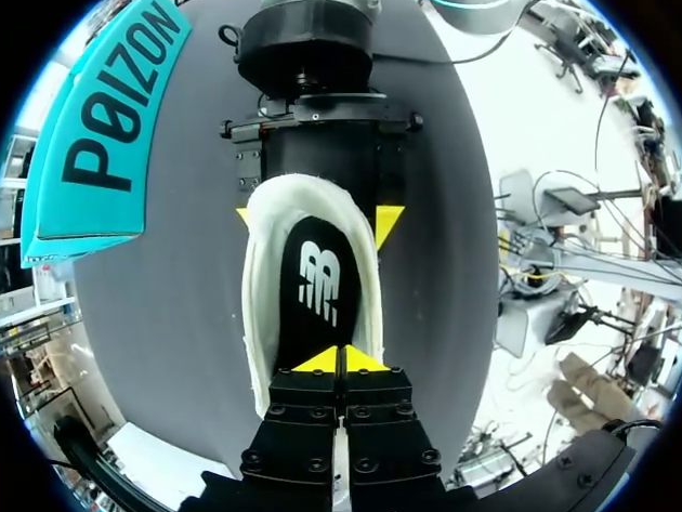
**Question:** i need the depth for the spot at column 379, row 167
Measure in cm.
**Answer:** 14.9 centimeters

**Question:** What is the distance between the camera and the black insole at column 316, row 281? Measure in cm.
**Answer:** 16.3 centimeters

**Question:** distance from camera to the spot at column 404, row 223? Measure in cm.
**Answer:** 19.6 centimeters

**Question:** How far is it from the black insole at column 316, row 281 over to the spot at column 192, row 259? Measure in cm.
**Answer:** 14.3 centimeters

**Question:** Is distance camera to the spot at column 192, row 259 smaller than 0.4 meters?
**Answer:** yes

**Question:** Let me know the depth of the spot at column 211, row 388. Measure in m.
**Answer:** 0.211 meters

